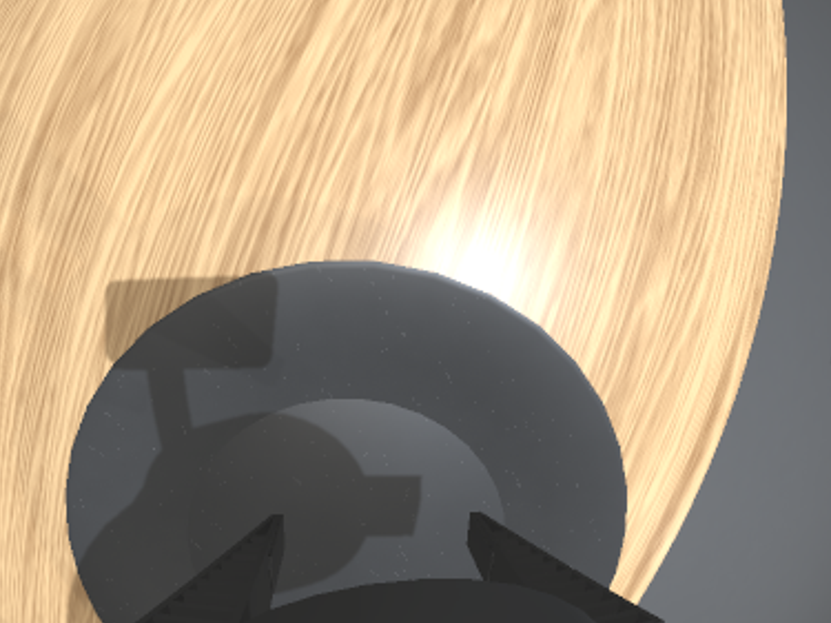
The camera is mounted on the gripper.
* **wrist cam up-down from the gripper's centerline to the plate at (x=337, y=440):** 0.8 inches up
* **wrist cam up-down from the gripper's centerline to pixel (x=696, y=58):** 8.9 inches up
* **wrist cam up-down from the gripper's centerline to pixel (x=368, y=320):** 2.8 inches up
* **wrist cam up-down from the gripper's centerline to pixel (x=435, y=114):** 6.4 inches up
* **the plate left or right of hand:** left
